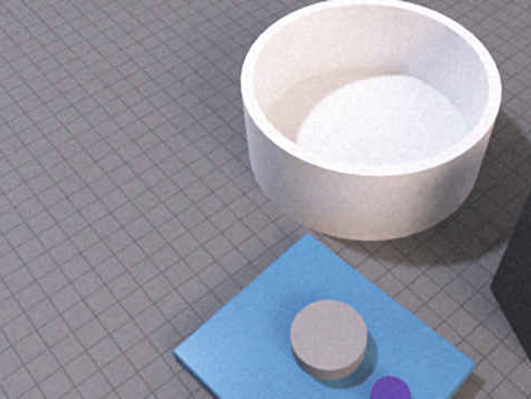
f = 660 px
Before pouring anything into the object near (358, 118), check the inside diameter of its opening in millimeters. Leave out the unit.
105
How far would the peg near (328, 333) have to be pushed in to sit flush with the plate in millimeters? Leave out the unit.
9
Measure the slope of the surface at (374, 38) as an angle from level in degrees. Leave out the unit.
90
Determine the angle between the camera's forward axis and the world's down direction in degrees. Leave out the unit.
38
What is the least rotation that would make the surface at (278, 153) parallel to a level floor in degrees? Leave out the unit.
90
